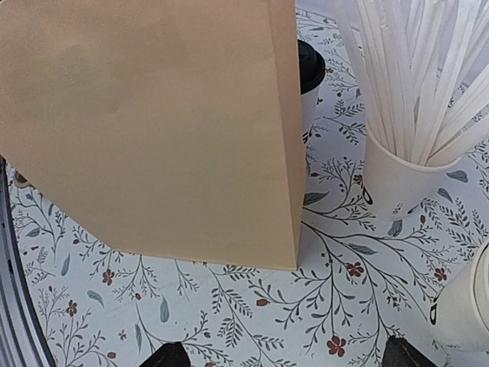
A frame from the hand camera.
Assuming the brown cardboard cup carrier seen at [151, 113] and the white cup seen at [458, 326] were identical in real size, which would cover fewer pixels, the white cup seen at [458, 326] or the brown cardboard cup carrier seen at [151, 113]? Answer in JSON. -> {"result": "the white cup"}
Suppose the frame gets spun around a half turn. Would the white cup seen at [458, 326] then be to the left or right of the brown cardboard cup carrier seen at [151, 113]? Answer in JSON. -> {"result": "left"}
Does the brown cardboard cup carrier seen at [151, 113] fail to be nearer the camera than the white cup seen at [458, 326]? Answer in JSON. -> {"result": "no"}
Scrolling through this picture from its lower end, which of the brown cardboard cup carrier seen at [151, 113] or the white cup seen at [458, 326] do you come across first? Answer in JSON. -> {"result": "the white cup"}
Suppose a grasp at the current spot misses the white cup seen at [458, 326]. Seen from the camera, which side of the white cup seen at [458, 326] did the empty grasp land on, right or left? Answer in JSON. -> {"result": "left"}
